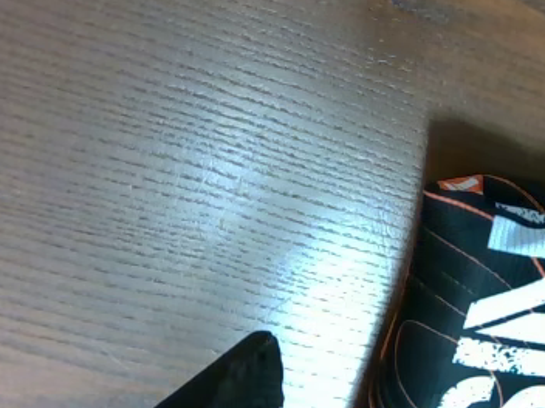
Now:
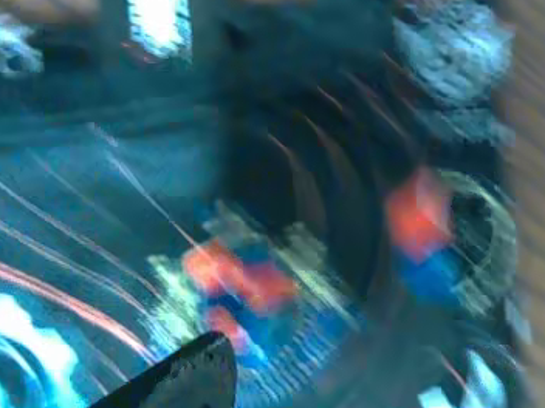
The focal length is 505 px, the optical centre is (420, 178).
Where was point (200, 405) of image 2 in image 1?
on the gripper
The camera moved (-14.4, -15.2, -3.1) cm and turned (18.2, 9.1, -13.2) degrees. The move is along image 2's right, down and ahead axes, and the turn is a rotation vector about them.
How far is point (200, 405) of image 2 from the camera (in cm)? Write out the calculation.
Match in image 1: it moves with the camera, so can't triangulate
Depth by eye: about 8.7 cm
